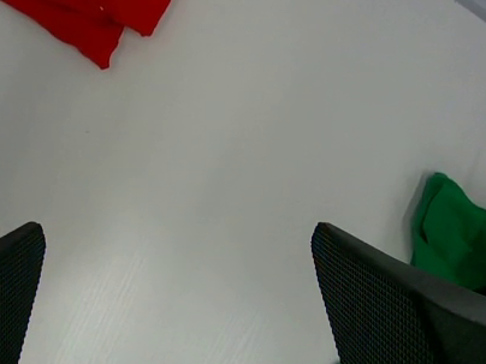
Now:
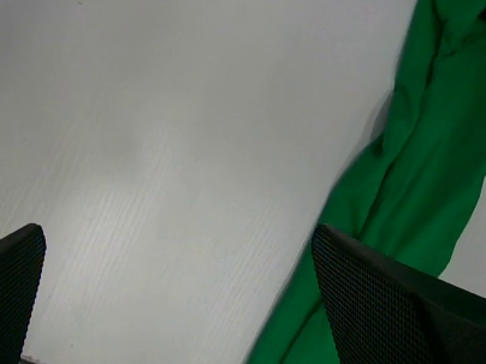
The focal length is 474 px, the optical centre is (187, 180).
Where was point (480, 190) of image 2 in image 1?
hidden
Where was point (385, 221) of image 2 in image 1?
hidden
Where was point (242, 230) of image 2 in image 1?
[212, 314]
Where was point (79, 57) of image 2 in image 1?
[84, 171]
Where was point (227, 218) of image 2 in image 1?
[200, 303]
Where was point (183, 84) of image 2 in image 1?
[164, 193]
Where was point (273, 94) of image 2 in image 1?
[236, 202]
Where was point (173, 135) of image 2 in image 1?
[156, 233]
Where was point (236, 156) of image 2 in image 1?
[207, 252]
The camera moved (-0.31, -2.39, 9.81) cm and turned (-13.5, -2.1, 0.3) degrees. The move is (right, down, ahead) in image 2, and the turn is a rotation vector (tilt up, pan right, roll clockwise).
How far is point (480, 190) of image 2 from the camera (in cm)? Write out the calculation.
Match in image 1: hidden, so can't triangulate
Estimated depth ≈ 46.7 cm
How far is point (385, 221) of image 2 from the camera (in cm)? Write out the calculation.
Match in image 1: hidden, so can't triangulate
Estimated depth ≈ 45.1 cm
